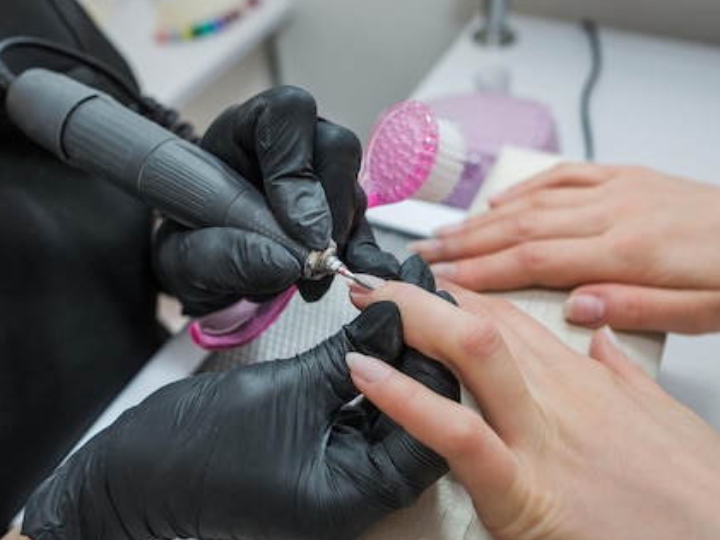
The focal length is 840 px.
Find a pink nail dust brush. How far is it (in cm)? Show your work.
Location: (411, 156)
Opposite edges: (365, 192), (454, 123)
Size in the image = sqrt((454 - 365)^2 + (192 - 123)^2) = 113 px
Actual size: about 4.6 cm
Depth = focal length * actual size / size in the image = 840 * 4.6 / 113 = 34.2 cm
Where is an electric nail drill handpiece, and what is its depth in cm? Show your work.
Location: (147, 161)
Opposite edges: (11, 86), (353, 277)
Size in the image = sqrt((353 - 11)^2 + (277 - 86)^2) = 392 px
Actual size: about 14.6 cm
Depth = focal length * actual size / size in the image = 840 * 14.6 / 392 = 31.3 cm
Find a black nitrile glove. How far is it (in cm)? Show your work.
Location: (245, 457)
Opposite edges: (23, 532), (457, 385)
Size in the image = sqrt((457 - 23)^2 + (532 - 385)^2) = 458 px
Actual size: about 14.8 cm
Depth = focal length * actual size / size in the image = 840 * 14.8 / 458 = 27.1 cm
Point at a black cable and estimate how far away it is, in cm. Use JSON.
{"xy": [94, 65], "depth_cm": 39.1}
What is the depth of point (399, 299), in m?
0.276
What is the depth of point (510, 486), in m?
0.259
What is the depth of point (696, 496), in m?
0.278
